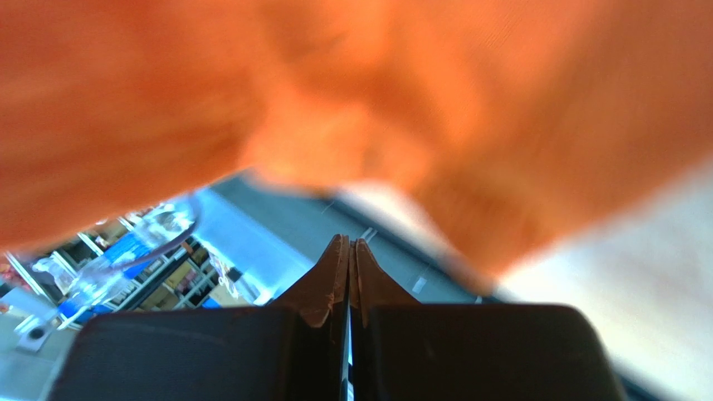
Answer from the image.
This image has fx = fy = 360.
[request] How far away does the spot at pixel [377, 116] sit from the point where this was shot?
[reply] 4.8 inches
[request] What distance is the spot at pixel [164, 36] from the camera at?
[reply] 5.1 inches
[request] The spot at pixel [647, 351] to the spot at pixel [383, 237], how far?
[reply] 5.0 inches
[request] Can you tell how far the spot at pixel [383, 237] is from the camera?
[reply] 8.4 inches
[request] Which of the spot at pixel [419, 365] and the spot at pixel [647, 351] is at the front, depth-wise?
[reply] The spot at pixel [419, 365]
[request] Which one is more distant from the lens: the spot at pixel [242, 76] or the spot at pixel [702, 243]?
[reply] The spot at pixel [242, 76]
[request] Estimate the distance that separates the spot at pixel [702, 243] and the spot at pixel [419, 365].
[reply] 4.2 inches
